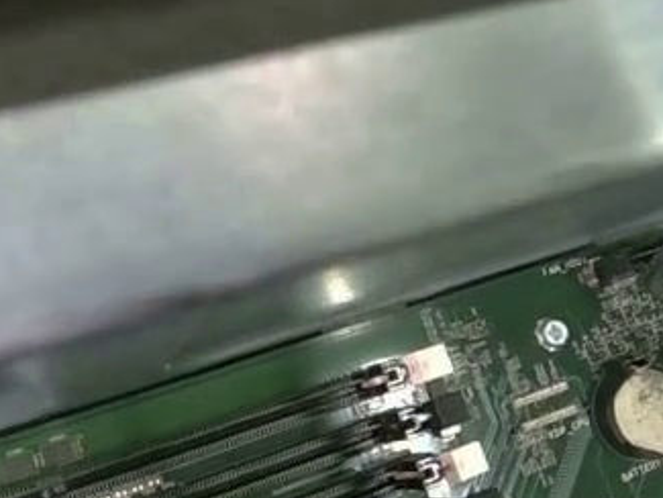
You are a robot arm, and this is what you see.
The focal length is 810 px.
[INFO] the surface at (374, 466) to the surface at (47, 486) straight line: 6.8 cm
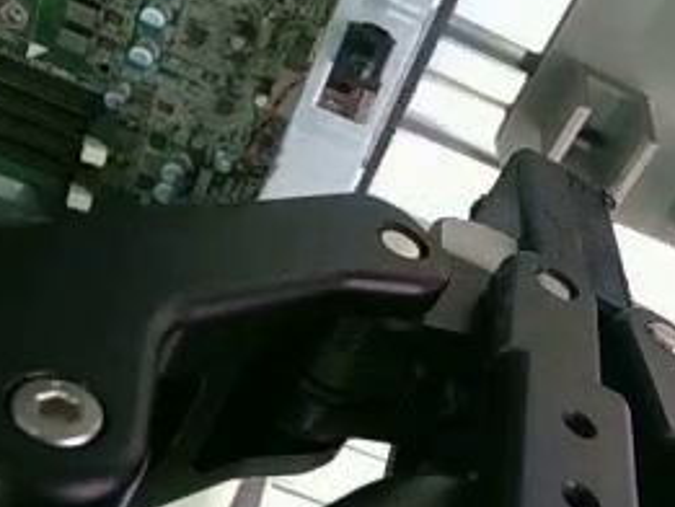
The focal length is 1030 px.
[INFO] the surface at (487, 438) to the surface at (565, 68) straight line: 28.6 cm
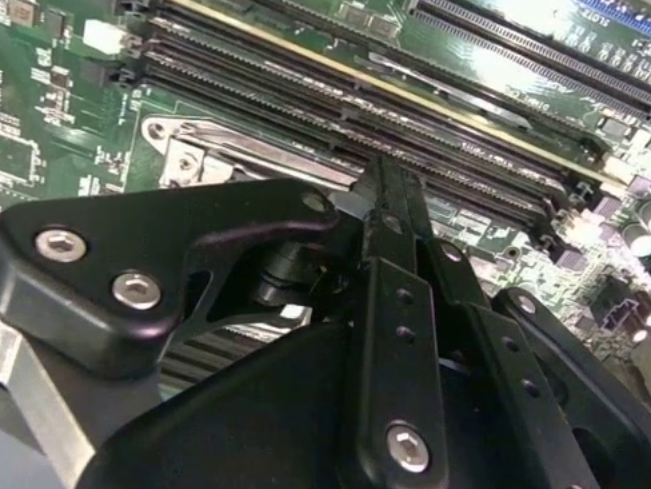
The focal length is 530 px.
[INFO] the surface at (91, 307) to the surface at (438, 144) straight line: 12.1 cm
